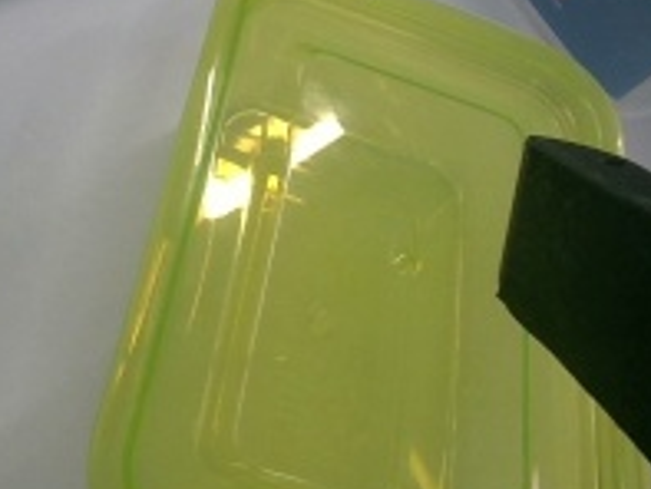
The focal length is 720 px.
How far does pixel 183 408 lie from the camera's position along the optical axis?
0.17 metres

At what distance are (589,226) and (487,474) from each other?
12.2cm

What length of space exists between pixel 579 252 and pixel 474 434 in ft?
0.38

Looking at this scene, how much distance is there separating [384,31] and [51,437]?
0.13 m

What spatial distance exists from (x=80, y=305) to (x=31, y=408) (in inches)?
1.09

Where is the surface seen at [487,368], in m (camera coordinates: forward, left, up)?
(0.217, -0.044, -0.034)

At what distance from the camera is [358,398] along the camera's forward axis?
0.644ft

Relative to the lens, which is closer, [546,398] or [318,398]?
[318,398]

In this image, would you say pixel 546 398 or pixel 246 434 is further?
pixel 546 398

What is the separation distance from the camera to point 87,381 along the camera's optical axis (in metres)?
0.17

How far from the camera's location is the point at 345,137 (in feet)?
0.73

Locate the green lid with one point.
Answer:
(358,305)

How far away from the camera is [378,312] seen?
8.24 inches

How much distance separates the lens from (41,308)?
170 mm

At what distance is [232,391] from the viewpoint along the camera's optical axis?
0.597ft

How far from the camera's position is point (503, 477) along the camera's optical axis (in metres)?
0.20

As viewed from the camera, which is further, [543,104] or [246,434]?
[543,104]

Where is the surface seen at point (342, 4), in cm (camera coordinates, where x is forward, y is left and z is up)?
(18.4, -0.4, 6.1)
